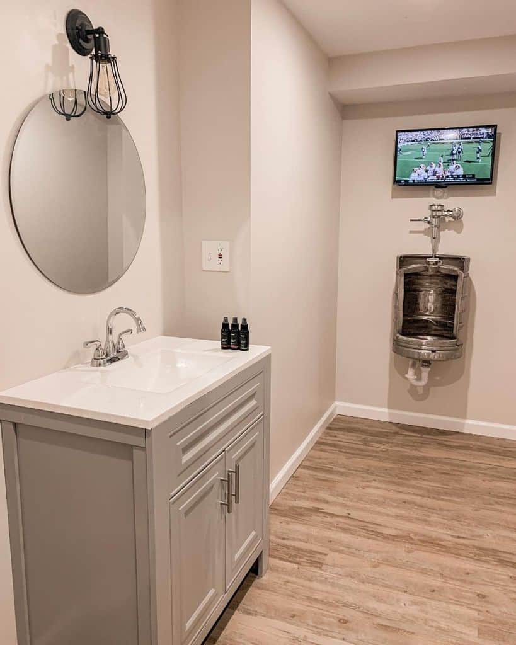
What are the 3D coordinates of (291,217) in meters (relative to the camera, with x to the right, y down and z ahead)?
(0.17, -0.55, 2.91)

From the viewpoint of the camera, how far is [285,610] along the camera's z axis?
2.09 meters

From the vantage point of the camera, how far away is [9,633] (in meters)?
1.74

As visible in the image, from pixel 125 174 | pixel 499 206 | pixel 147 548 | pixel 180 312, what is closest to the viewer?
pixel 147 548

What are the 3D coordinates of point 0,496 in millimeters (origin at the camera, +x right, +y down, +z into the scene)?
(-764, 516, 1659)

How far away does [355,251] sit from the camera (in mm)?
3939

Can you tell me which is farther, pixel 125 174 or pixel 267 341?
pixel 267 341

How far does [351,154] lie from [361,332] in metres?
1.24

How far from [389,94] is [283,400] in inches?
79.6

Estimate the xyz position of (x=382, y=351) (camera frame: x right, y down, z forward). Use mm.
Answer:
(882, 204, 3971)

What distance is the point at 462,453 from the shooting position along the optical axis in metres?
3.49

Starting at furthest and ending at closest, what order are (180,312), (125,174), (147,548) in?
(180,312)
(125,174)
(147,548)

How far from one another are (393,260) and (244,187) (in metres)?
1.75

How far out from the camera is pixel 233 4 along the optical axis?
2.28m

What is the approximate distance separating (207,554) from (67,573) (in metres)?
0.43

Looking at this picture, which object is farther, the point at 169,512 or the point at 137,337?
the point at 137,337

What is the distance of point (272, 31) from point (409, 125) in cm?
147

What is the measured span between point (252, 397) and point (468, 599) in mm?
1146

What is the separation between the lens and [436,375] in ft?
12.6

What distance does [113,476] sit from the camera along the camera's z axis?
151 cm

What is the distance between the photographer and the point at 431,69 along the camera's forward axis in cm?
317

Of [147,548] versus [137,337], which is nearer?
[147,548]

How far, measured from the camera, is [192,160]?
249 centimetres
